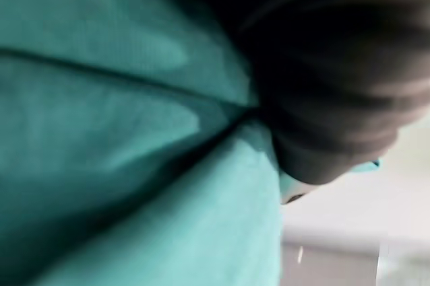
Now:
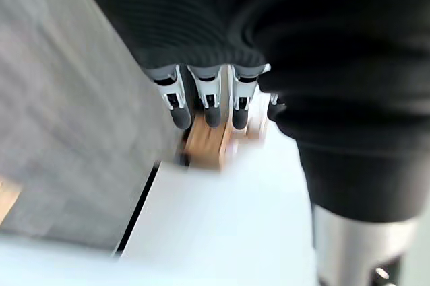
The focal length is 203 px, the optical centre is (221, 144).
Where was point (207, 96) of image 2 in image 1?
moved
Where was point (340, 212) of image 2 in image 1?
on the gripper
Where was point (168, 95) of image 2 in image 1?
moved
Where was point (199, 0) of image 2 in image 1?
moved
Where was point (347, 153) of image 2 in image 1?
on the gripper
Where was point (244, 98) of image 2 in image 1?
moved
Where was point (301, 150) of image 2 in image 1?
on the gripper
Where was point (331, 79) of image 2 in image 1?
on the gripper
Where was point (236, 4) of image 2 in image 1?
moved
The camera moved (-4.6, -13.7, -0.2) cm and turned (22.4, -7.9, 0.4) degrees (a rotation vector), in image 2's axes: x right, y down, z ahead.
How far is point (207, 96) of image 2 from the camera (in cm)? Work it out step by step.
In image 1: it moved, so can't triangulate
Estimated depth ~ 13.9 cm
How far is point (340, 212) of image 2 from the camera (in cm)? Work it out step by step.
In image 1: it moves with the camera, so can't triangulate
Estimated depth ~ 6.7 cm
